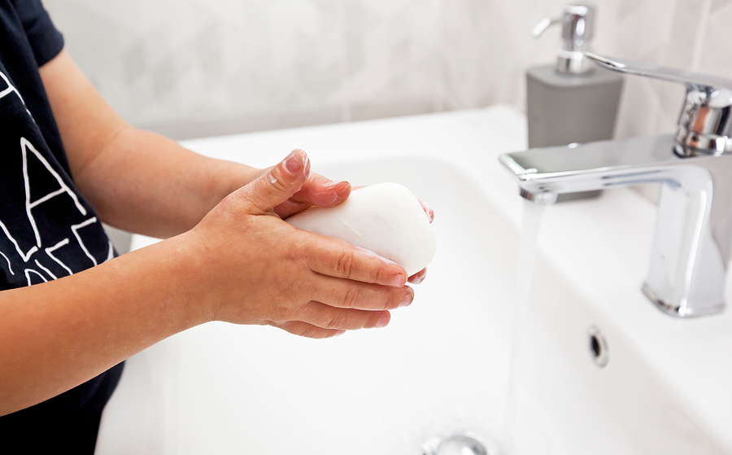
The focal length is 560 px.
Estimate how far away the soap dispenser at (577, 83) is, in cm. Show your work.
Endpoints: (574, 4), (574, 143)
Real size ≈ 13.4 cm
Apparent size = 143 − 4 = 139 px
Depth = focal length × real size / apparent size = 560 × 13.4 / 139 = 54.0 cm
